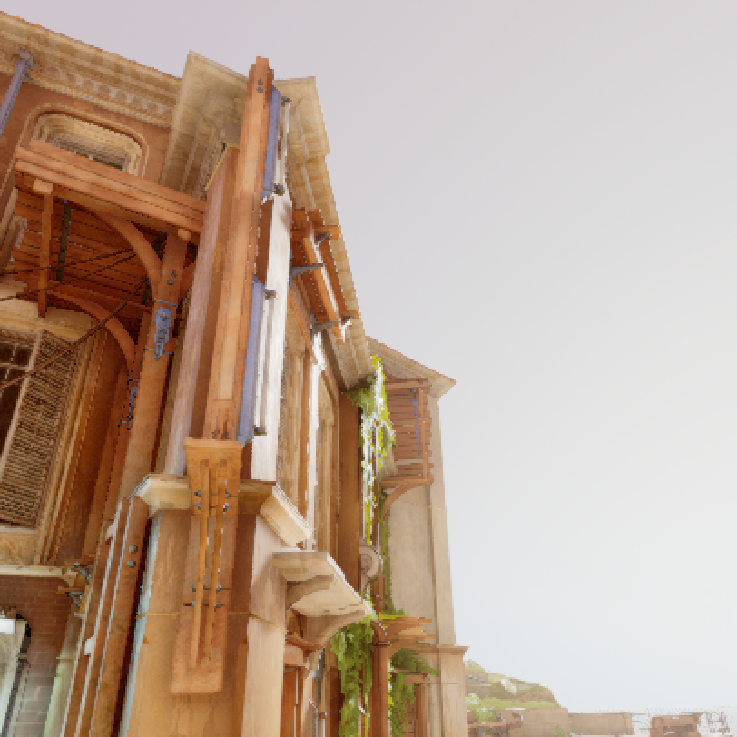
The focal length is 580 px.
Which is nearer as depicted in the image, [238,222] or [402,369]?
[238,222]

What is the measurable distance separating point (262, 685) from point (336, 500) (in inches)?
222

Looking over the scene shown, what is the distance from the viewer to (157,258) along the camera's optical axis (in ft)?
22.1

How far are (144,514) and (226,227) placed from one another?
9.62ft

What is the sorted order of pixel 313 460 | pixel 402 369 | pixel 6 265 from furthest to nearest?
1. pixel 402 369
2. pixel 6 265
3. pixel 313 460

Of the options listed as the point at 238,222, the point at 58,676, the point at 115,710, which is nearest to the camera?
the point at 115,710

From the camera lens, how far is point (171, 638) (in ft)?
12.3

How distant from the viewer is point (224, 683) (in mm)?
3678

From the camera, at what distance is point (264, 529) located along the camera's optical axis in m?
4.46

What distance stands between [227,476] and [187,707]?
153 centimetres

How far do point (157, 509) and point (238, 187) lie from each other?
273 cm

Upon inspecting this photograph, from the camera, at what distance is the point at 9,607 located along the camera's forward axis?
607cm

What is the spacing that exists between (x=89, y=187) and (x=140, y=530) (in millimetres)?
3877

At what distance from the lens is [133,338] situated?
27.2 feet

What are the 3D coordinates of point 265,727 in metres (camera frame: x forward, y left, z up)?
(4.05, 0.75, -2.64)

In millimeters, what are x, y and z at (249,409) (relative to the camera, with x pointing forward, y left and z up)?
(4075, 819, -304)

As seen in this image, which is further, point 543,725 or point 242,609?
point 543,725

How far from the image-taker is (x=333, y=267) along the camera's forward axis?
8.02 m

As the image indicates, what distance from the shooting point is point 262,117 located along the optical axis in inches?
218

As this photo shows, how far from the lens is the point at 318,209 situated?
7207mm

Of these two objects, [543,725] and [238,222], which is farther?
[543,725]

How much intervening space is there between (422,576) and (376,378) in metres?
7.38

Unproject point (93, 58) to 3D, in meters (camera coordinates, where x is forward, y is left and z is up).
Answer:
(10.38, 4.50, 5.02)
